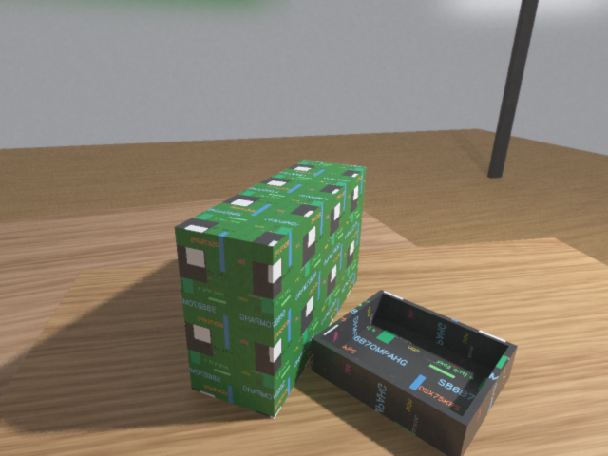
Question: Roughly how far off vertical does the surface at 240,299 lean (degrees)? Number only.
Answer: 0

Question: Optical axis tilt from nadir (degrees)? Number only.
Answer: 68

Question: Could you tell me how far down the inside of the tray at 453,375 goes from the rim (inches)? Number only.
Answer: 1.0

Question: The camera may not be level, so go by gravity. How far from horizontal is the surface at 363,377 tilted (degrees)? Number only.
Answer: 90

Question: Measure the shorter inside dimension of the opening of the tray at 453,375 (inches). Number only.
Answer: 3.6

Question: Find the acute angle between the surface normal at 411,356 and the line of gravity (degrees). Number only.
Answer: 0

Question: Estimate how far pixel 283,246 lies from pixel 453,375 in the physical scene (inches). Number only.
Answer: 7.1

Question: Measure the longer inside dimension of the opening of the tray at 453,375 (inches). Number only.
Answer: 4.4

